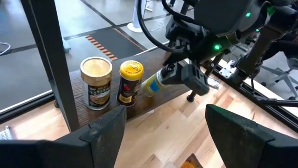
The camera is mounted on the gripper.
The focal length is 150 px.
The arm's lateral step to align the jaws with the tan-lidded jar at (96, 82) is 0.11 m to the left.
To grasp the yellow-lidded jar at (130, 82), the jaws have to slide left.
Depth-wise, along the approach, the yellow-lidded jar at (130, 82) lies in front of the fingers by 0.20 m.
